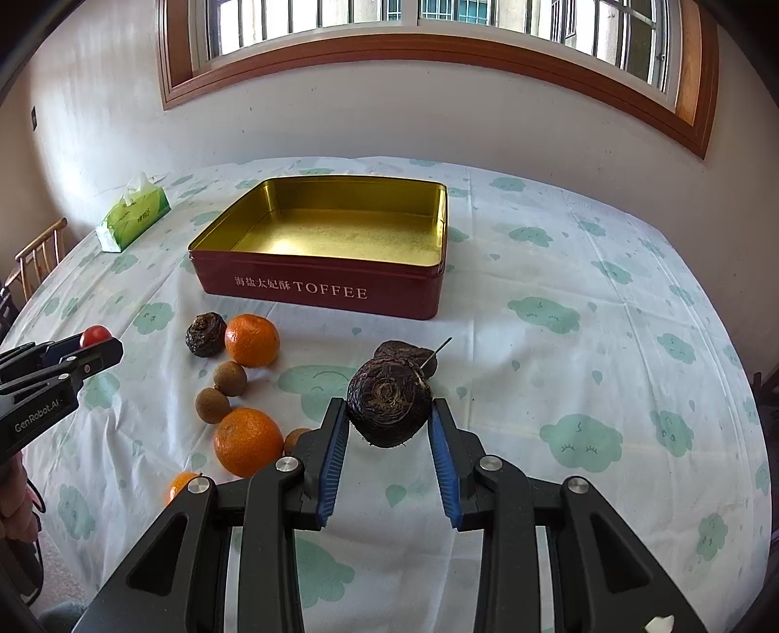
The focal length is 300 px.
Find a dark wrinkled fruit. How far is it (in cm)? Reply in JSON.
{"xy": [388, 396], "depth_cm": 11.2}
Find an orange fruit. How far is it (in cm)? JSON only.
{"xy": [247, 440], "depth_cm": 13.8}
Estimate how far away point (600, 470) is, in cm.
15.0
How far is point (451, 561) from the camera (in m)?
0.123
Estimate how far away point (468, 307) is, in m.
0.249
